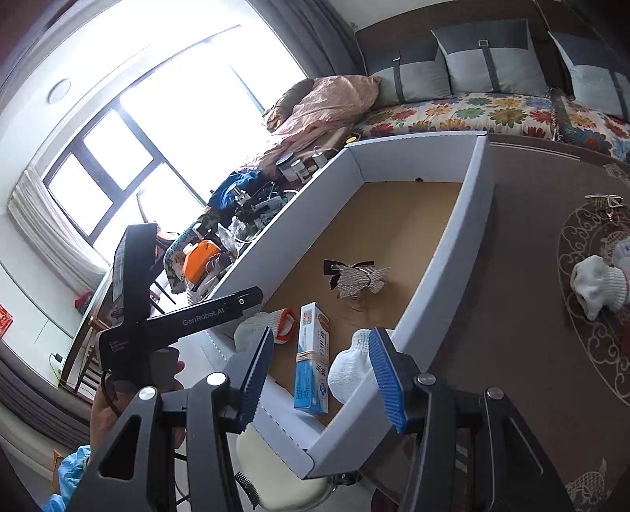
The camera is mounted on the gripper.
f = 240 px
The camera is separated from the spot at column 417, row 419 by 6.2 cm.
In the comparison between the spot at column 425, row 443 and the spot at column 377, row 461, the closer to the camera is the spot at column 425, row 443.
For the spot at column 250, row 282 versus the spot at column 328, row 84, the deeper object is the spot at column 328, row 84.
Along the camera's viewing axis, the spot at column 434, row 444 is 4.7 cm out.
